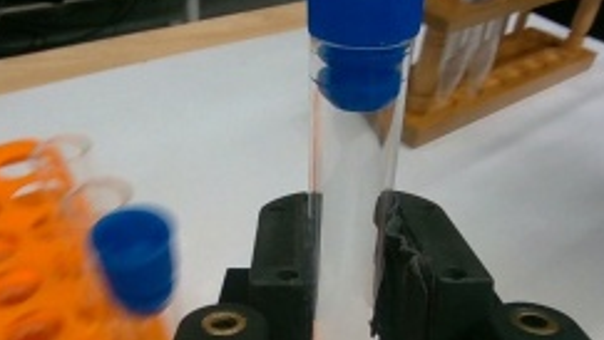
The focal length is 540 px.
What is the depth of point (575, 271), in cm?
27.7
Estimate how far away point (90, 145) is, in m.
0.33
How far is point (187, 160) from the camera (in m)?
0.32
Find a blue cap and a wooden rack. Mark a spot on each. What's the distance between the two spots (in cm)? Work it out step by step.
Blue cap: pixel (132, 229), depth ≈ 10.6 cm
Wooden rack: pixel (543, 58), depth ≈ 44.5 cm
Gap in the image plane ≈ 27.5 cm
Depth gap = 44.5 − 10.6 = 33.9 cm
Total distance = √(gap in the image plane² + depth gap²) = √(27.5² + 33.9²) = 43.7 cm
